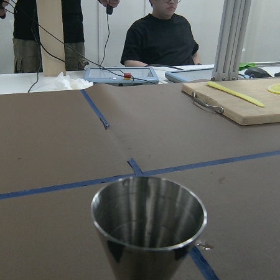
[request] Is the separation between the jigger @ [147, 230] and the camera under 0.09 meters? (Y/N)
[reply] N
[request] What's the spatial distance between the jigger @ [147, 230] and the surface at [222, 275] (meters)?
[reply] about 0.122 meters
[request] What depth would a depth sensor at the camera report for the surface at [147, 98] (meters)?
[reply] about 0.656 meters
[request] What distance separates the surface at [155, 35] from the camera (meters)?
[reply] about 1.766 meters
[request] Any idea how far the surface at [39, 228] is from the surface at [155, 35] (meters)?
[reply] about 1.672 meters
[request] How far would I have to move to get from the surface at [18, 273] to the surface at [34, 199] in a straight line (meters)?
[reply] about 0.097 meters
